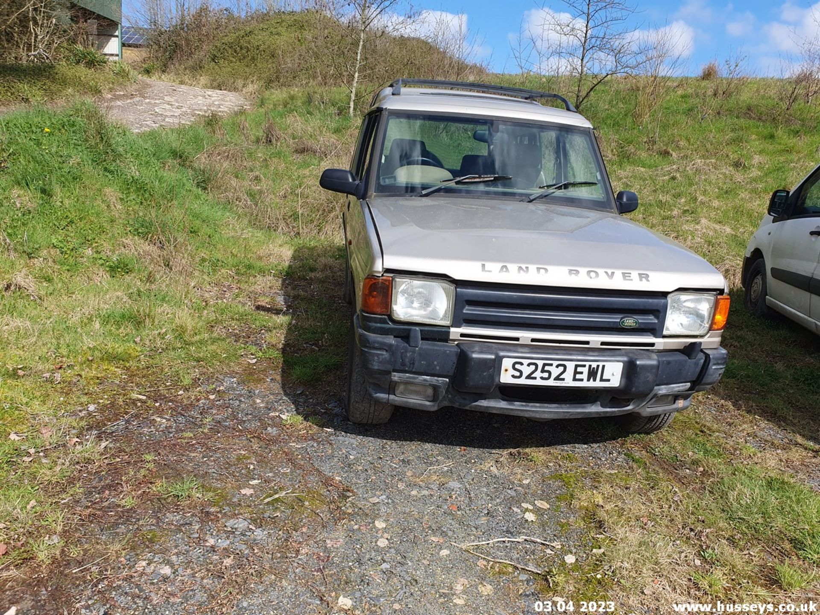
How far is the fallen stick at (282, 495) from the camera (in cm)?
285.5
